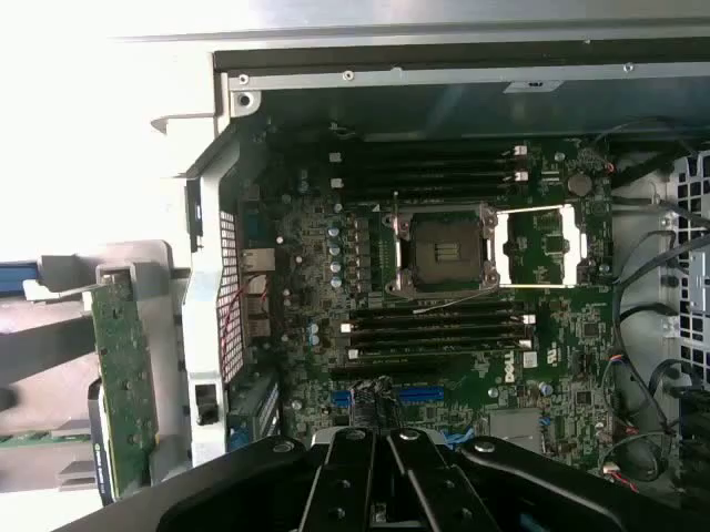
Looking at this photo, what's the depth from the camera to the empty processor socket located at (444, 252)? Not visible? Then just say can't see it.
35.8 centimetres
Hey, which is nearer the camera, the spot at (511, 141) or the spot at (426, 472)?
The spot at (426, 472)
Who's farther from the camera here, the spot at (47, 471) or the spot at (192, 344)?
The spot at (47, 471)
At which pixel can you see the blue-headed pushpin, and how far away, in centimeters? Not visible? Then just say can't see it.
can't see it
